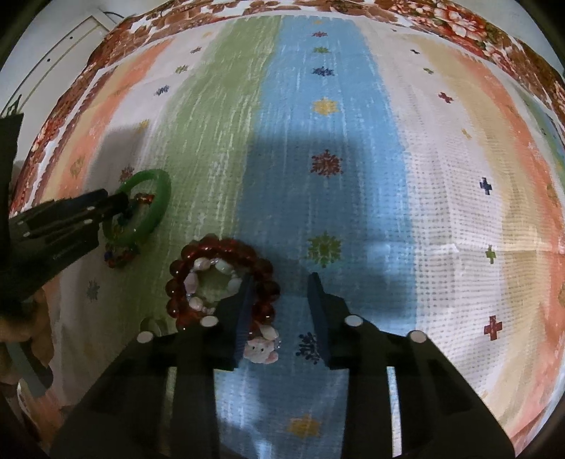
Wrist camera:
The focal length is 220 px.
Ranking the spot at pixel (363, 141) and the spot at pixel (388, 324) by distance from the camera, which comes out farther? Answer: the spot at pixel (363, 141)
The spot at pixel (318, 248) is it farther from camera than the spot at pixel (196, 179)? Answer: no
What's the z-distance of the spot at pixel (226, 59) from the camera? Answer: 204 mm
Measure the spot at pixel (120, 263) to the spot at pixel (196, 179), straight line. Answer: 93 mm
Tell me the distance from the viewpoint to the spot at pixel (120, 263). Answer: 137 mm
